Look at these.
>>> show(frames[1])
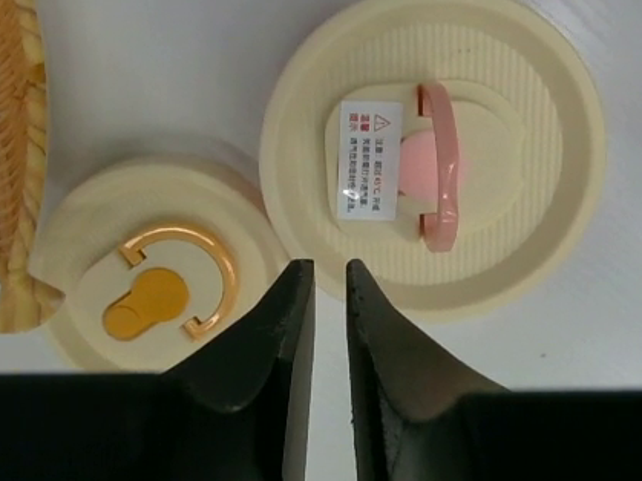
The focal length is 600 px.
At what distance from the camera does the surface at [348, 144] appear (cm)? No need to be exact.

19 centimeters

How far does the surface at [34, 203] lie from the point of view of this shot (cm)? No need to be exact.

22 centimeters

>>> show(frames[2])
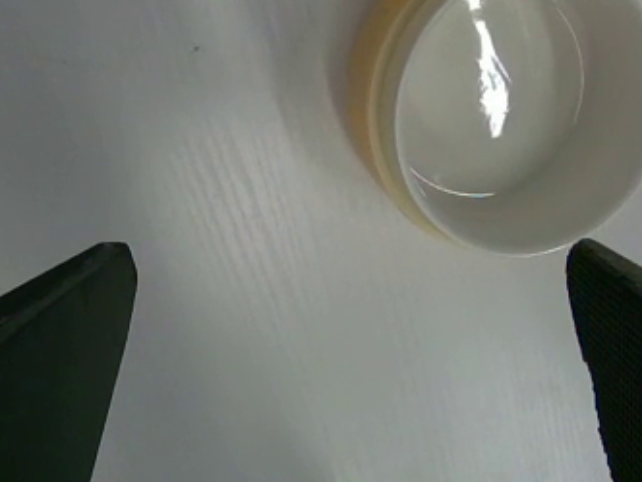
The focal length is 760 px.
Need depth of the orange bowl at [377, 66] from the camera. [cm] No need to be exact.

26 centimeters

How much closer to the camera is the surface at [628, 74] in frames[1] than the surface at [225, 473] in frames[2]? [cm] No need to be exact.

9 centimeters

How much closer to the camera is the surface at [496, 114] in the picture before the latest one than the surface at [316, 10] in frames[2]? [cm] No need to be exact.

9 centimeters

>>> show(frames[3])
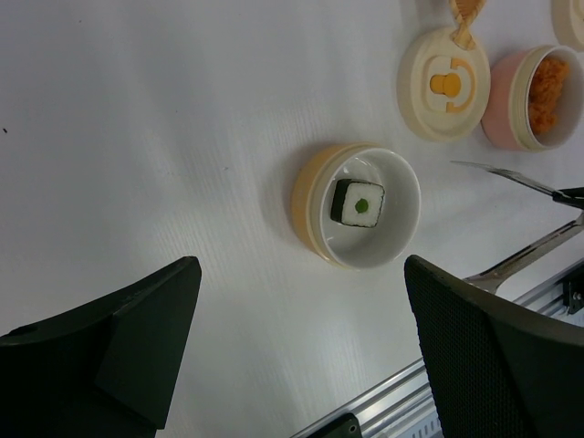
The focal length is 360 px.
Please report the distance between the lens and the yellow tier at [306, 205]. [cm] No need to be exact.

30 centimeters

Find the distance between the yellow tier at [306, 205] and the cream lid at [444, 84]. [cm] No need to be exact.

20 centimeters

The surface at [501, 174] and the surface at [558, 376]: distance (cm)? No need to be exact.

46 centimeters

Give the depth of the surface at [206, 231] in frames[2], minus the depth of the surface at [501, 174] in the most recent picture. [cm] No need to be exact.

-15 centimeters

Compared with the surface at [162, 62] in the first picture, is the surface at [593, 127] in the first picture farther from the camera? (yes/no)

no

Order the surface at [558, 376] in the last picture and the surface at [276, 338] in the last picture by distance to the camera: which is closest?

the surface at [558, 376] in the last picture

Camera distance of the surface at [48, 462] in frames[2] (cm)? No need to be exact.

11 centimeters

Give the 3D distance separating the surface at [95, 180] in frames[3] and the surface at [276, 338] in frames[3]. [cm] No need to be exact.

22 centimeters

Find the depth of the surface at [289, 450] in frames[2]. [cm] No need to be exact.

35 centimeters

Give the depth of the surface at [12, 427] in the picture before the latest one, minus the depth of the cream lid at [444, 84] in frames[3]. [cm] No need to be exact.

-26 centimeters

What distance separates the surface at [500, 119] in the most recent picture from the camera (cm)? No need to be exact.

39 centimeters

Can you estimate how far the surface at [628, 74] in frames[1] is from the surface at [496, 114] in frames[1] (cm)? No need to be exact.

10 centimeters

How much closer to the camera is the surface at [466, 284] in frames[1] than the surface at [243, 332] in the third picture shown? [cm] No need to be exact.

13 centimeters

